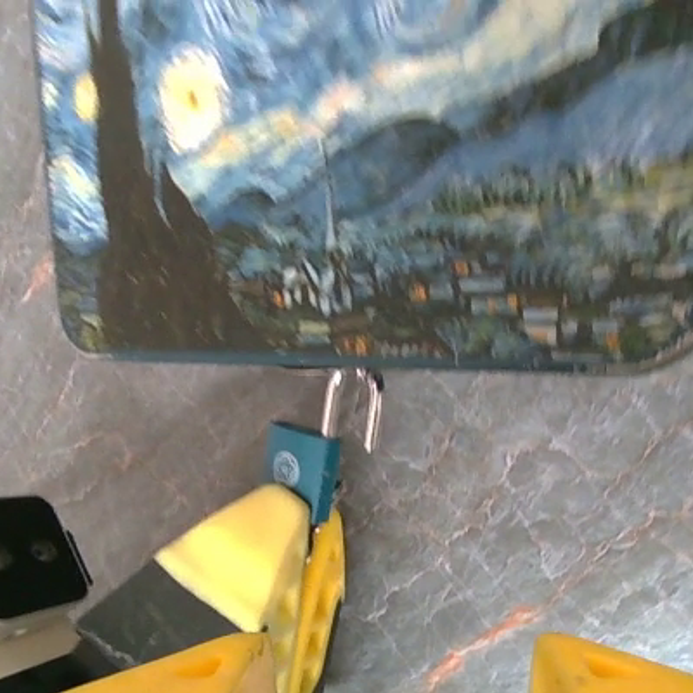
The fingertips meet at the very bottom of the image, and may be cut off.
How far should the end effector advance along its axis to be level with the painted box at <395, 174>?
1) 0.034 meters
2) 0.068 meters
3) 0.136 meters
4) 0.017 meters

2)

